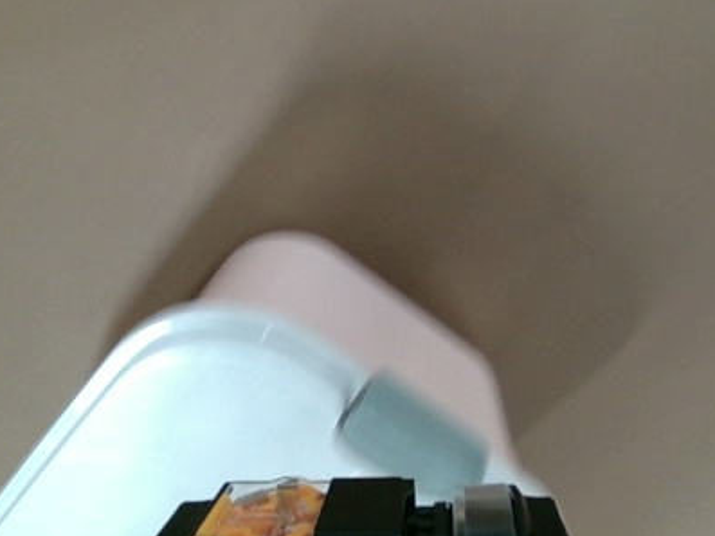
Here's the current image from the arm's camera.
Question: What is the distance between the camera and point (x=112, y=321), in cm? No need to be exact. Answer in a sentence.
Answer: In this image, the depth of point (x=112, y=321) is roughly 46 cm.

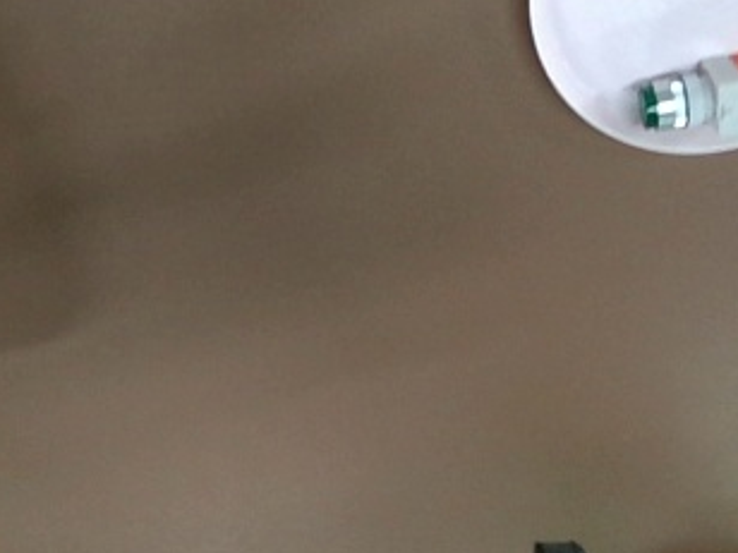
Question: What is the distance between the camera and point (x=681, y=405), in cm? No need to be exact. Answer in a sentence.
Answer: In this image, the depth of point (x=681, y=405) is roughly 63 cm.

